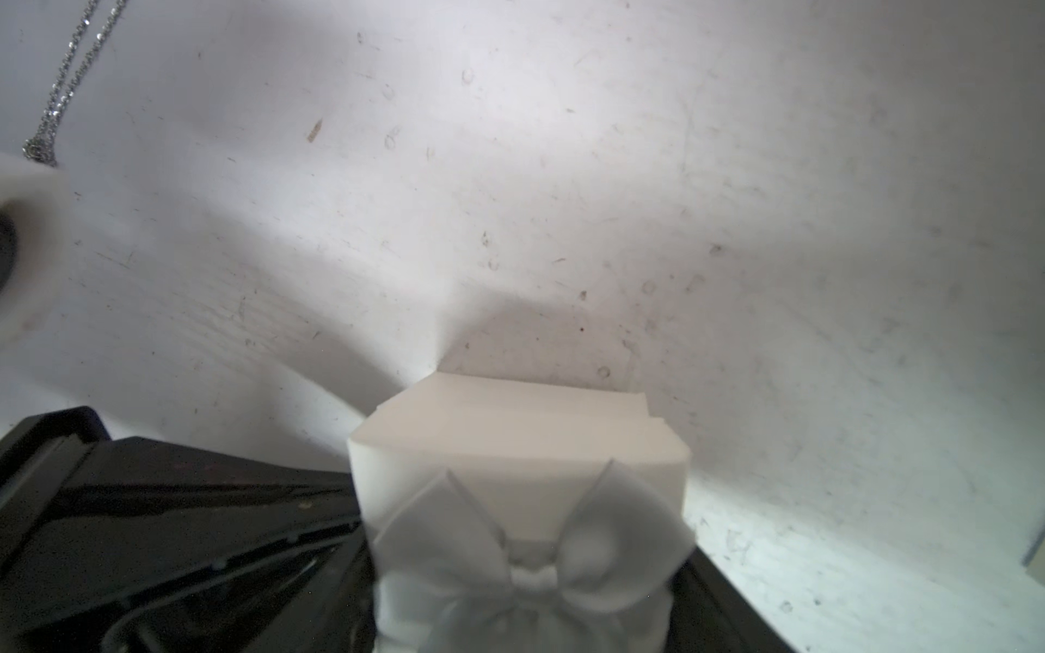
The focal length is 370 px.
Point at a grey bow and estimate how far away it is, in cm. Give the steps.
Pixel: (549, 608)
Edge pixels: (375, 556), (687, 556)
Size in the image = 687 - 375 = 312 px
True size ≈ 6.3 cm
Distance = focal length × true size / size in the image = 370 × 6.3 / 312 = 7.5 cm
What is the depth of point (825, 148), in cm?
9.9
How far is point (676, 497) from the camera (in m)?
0.074
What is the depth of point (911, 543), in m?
0.111
